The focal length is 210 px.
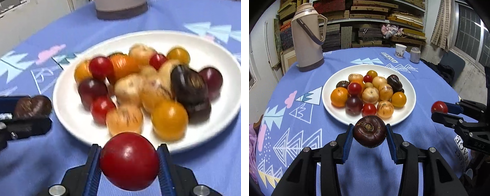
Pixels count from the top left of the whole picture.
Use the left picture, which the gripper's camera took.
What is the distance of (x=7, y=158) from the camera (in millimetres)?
248

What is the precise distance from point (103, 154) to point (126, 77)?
173 millimetres

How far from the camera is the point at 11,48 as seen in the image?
51.57 inches

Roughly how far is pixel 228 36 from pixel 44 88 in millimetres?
385

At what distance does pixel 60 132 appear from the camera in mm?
272

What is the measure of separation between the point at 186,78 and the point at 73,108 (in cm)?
15.2

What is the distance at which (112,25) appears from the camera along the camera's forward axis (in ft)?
1.774

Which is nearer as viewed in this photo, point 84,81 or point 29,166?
point 29,166

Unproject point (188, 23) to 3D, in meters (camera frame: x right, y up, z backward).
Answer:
(0.163, 0.178, -0.474)

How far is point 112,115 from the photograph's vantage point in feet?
0.737

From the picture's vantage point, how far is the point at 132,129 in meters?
0.217

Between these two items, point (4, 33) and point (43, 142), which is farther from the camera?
point (4, 33)

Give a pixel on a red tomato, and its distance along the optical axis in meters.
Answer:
(129, 165), 0.102 meters

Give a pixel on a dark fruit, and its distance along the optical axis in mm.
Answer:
(31, 106), 184 mm

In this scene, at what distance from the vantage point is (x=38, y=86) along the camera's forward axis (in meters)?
0.370

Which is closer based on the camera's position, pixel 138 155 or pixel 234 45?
pixel 138 155

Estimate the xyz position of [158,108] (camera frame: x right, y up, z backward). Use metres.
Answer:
(0.040, -0.010, -0.218)

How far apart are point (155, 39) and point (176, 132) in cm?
21.6

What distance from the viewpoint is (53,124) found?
0.942 ft
